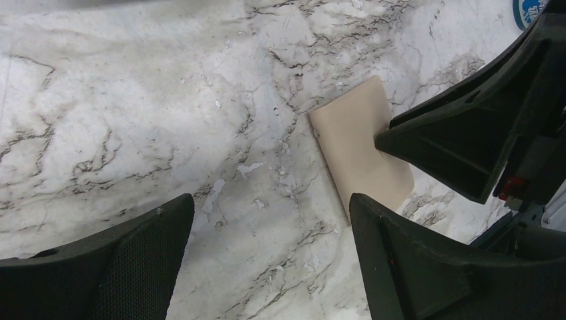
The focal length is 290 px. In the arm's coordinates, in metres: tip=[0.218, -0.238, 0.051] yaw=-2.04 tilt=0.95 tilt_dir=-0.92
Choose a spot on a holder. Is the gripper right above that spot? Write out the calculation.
Holder: pixel (356, 147)
Going straight down, the gripper lands at: (239, 189)
Offset right in the image ≈ 0.094 m
Offset up in the image ≈ 0.027 m
Image right, in the arm's axes = (cos(yaw), sin(yaw)) = (cos(-2.04), sin(-2.04)) = (-0.452, -0.892)
Image up, in the arm's axes = (-sin(yaw), cos(yaw)) = (0.892, -0.452)
Move = offset right × image right + offset up × image up = 0.094 × (-0.452, -0.892) + 0.027 × (0.892, -0.452) = (-0.018, -0.096) m
Target = tip + move = (0.218, -0.238) + (-0.018, -0.096) = (0.200, -0.334) m
Length of the move = √((-0.018)² + (-0.096)²) = 0.098 m
Lined up (within 0.02 m)? 0.098 ≥ 0.02, so no
